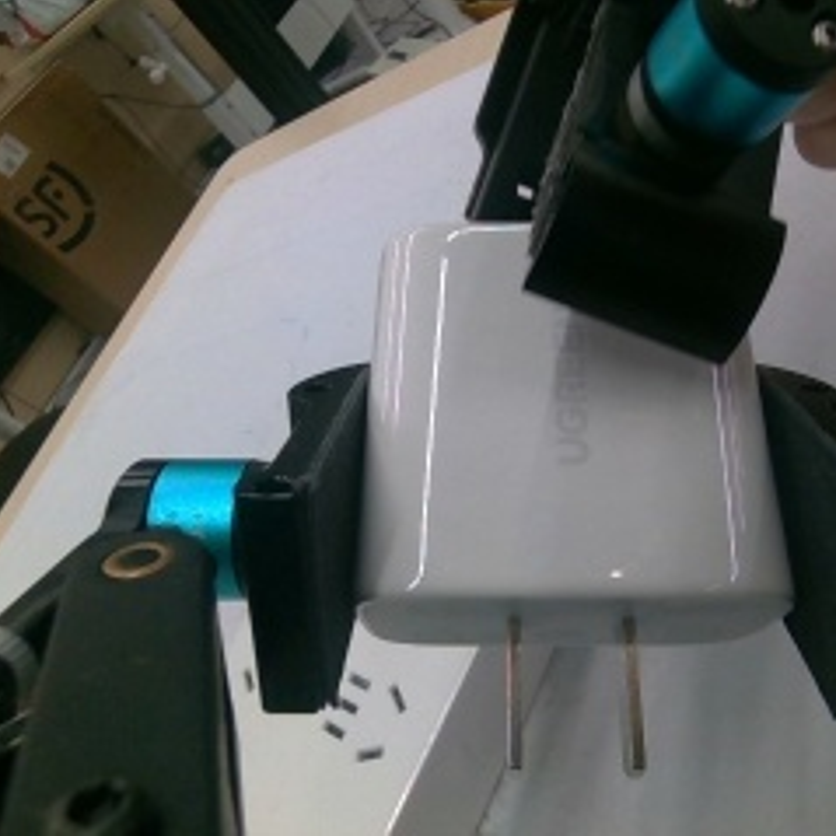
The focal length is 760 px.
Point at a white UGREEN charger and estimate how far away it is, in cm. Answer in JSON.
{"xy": [568, 519], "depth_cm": 8.7}
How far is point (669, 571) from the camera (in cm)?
8.4
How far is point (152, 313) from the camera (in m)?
0.519
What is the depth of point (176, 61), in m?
2.194
